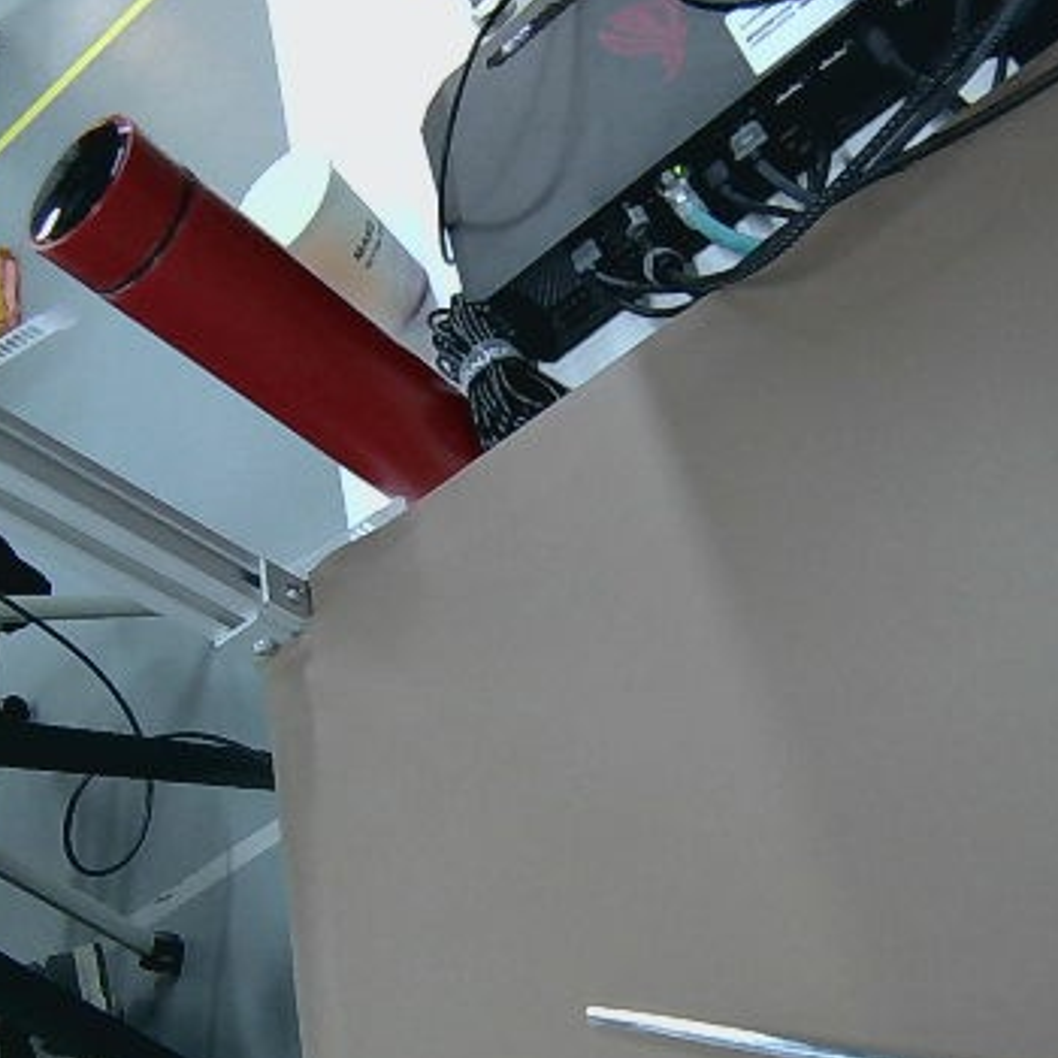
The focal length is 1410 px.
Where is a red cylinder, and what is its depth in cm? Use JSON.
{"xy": [125, 216], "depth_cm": 53.9}
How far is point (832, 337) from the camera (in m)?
0.513
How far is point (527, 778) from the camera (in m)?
0.520
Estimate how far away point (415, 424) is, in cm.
67.4
